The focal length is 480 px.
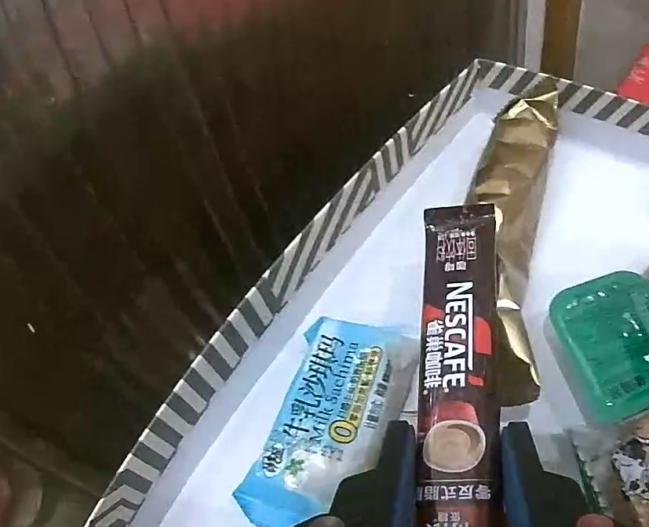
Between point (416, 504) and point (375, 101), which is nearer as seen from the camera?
point (416, 504)

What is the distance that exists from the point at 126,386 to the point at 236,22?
26.6 centimetres

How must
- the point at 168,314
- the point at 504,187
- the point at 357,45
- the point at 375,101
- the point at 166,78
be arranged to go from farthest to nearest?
the point at 375,101 > the point at 357,45 > the point at 168,314 > the point at 166,78 > the point at 504,187

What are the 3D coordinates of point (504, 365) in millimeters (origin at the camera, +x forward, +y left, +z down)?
(135, -54, 31)

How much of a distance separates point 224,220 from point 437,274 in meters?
0.248

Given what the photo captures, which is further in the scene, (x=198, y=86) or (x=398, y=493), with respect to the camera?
(x=198, y=86)

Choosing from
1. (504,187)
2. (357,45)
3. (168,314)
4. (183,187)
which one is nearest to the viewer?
(504,187)

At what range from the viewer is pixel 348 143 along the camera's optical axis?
17.29 inches

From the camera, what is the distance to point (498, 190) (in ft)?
0.602

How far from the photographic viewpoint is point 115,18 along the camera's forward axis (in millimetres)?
231

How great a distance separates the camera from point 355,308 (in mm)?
195

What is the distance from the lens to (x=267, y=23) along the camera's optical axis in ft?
1.025

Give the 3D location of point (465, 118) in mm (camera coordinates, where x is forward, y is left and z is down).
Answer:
(250, -74, -82)

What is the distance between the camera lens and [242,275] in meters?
0.402

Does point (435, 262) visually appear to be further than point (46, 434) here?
No

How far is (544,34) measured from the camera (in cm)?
58.0

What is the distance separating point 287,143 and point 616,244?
0.877ft

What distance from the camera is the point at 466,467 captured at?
0.108m

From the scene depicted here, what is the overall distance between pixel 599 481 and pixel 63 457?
0.340 metres

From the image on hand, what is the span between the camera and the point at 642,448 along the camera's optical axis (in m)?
0.110

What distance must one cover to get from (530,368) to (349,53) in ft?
1.097

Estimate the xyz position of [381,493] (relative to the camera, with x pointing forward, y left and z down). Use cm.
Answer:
(8.9, -1.0, 4.6)

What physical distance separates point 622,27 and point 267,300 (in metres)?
0.693
